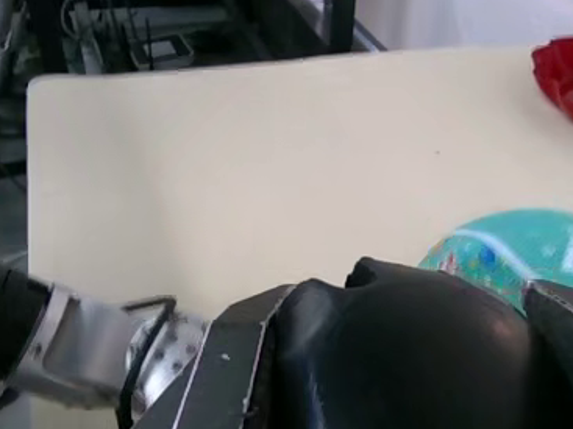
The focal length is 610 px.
### What's nearer the camera in this picture, point [156, 376] or point [311, 358]?
point [311, 358]

### Estimate depth: point [214, 392]. I need it in cm.
6.7

### Given point [13, 370] and point [491, 359], return the one farther from the camera.
point [13, 370]

### What's the range from the camera to point [128, 245] (cm)?
54.1

### what depth is point [422, 409] at
I need it in cm.
6.7

### Tell me how far it is between point [214, 392] and point [491, 359]. I need it in cm.
3.3

